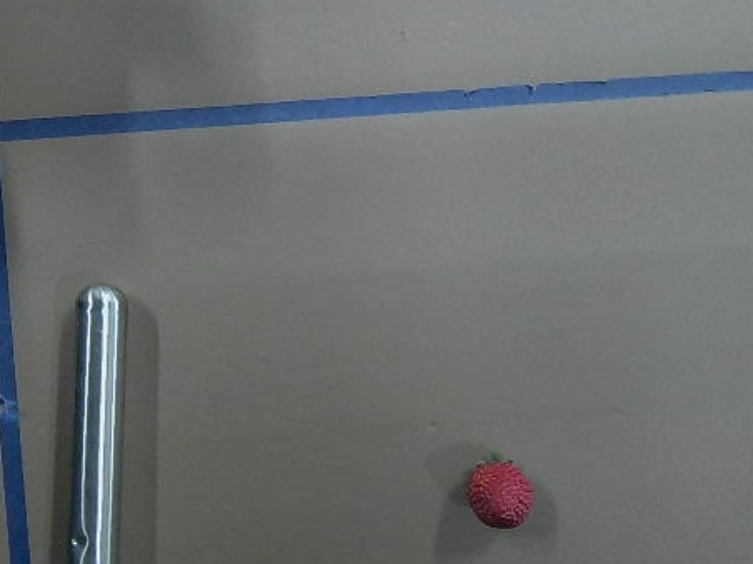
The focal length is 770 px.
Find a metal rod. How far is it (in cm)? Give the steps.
Pixel: (102, 305)
Opposite edges: (74, 473), (119, 475)
Size in pixels = √((119 - 74)² + (475 - 473)²) = 45 px
Actual size ≈ 2.0 cm
Distance from the camera = focal length · actual size / size in pixels = 770 · 2.0 / 45 = 34.2 cm
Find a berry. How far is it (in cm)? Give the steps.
Pixel: (498, 488)
Opposite edges: (500, 461), (500, 528)
Size in pixels = 528 - 461 = 67 px
Actual size ≈ 3.0 cm
Distance from the camera = focal length · actual size / size in pixels = 770 · 3.0 / 67 = 34.5 cm
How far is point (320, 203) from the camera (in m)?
0.376
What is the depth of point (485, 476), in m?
0.361
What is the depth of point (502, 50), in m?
0.377
